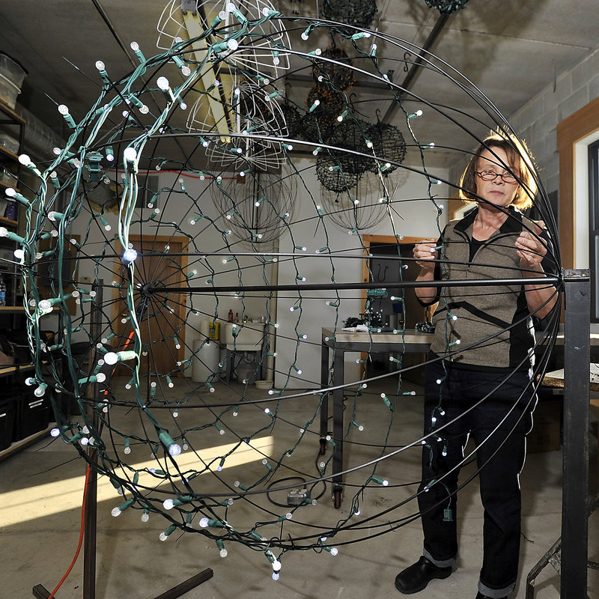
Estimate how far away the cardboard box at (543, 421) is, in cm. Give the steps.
Endpoints: (548, 396), (544, 452)
Real span: about 36.0 cm
Span in pixels = sqrt((548 - 544)^2 + (452 - 396)^2) = 56 px
Focal length: about 460 px
Distance = focal length * real span / span in pixels = 460 * 36.0 / 56 = 295.7 cm
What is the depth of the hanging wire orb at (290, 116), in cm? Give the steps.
Endpoints: (285, 98), (296, 137)
Real span: about 26.3 cm
Span in pixels = sqrt((296 - 285)^2 + (137 - 98)^2) = 41 px
Distance = focal length * real span / span in pixels = 460 * 26.3 / 41 = 295.1 cm
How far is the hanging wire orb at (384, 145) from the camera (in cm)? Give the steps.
Endpoints: (386, 123), (386, 175)
Real span: about 37.6 cm
Span in pixels = 175 - 123 = 52 px
Distance = focal length * real span / span in pixels = 460 * 37.6 / 52 = 332.6 cm
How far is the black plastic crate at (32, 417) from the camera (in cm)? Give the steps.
Endpoints: (28, 388), (25, 438)
Real span: about 31.8 cm
Span in pixels = sqrt((28 - 25)^2 + (438 - 388)^2) = 50 px
Distance = focal length * real span / span in pixels = 460 * 31.8 / 50 = 292.6 cm
